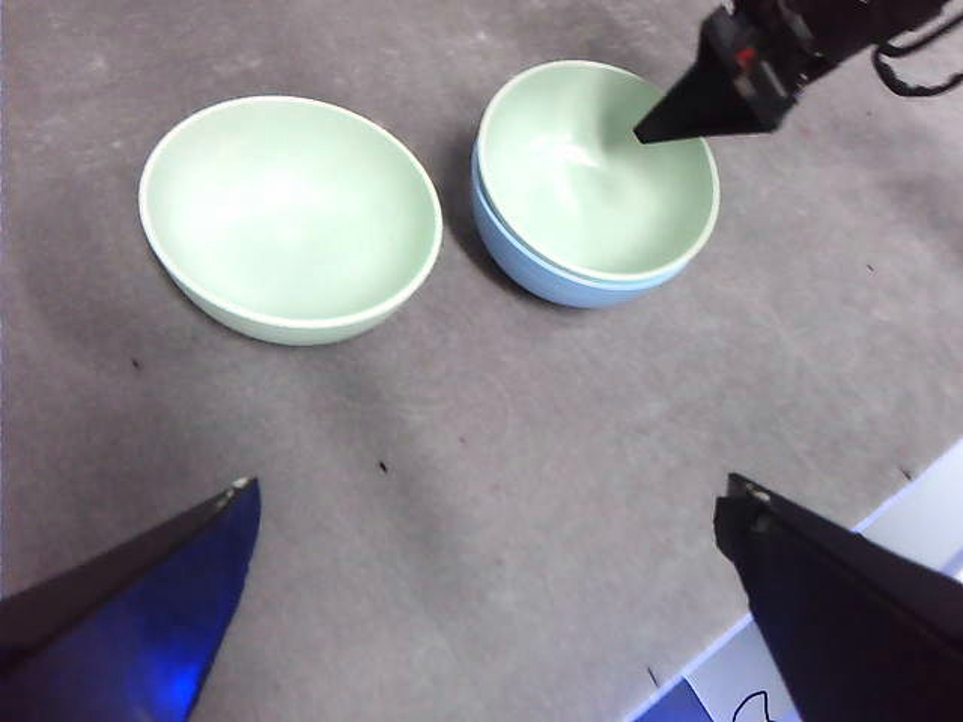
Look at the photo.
How far is it from the fingertips to the lone bowl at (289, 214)?
28.9 centimetres.
